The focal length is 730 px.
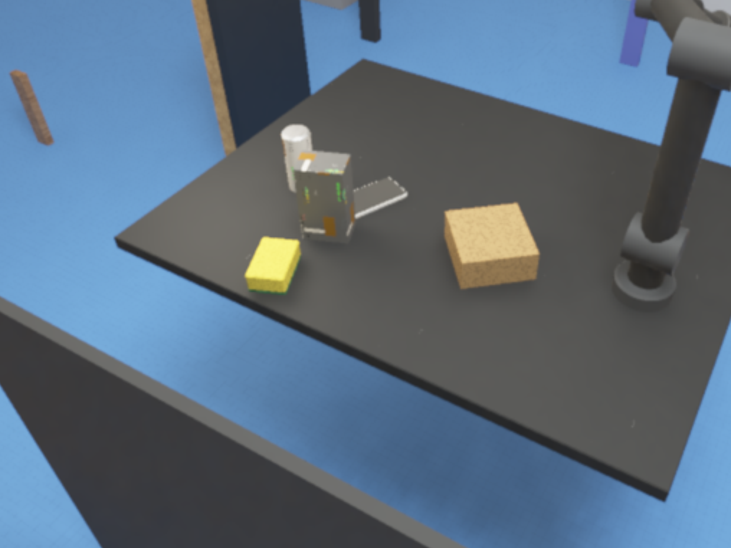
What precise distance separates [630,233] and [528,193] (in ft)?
1.13

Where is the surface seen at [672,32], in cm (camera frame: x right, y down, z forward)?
(45.3, -35.8, 102.8)

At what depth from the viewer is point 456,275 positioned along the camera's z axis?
1.29 metres

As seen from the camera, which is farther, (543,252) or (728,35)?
(543,252)

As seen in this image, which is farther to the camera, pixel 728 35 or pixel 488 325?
pixel 488 325

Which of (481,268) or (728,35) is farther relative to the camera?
(481,268)

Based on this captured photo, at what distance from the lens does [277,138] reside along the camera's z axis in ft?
5.39

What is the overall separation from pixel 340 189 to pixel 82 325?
58.57 inches

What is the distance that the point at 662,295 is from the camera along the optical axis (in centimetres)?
118.3

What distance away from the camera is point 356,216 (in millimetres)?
1423

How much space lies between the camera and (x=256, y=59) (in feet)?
8.58

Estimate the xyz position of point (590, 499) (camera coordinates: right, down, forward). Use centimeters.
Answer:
(59.3, 59.6, 189.1)

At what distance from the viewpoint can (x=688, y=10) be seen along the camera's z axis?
1030 millimetres

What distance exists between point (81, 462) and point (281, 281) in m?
0.49

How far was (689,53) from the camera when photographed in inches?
35.91

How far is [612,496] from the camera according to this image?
1892 mm

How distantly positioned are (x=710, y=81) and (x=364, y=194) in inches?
28.34
